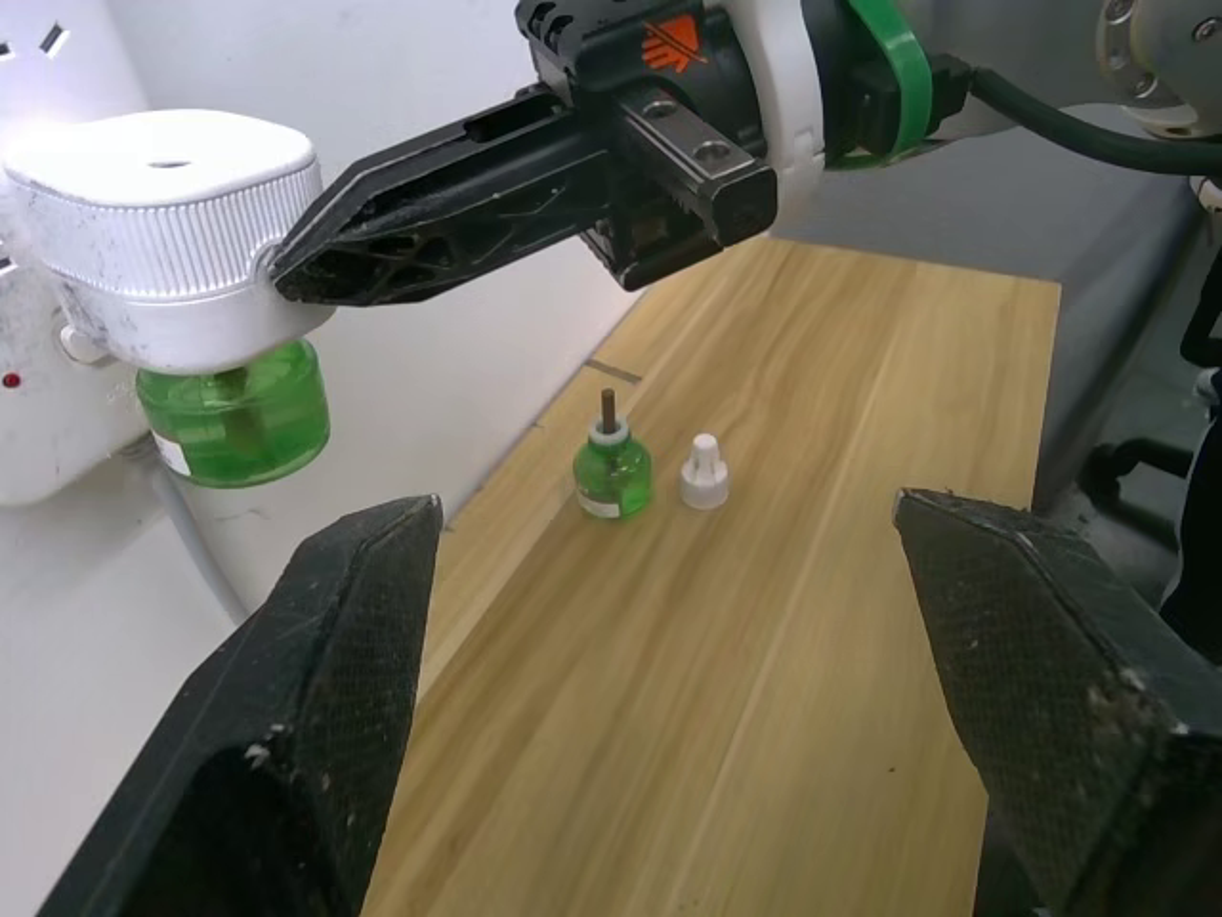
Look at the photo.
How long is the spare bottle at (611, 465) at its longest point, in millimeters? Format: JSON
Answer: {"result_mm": 71}
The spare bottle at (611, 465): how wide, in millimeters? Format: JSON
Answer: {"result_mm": 38}
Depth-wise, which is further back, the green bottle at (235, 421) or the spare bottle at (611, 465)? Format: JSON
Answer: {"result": "spare bottle"}
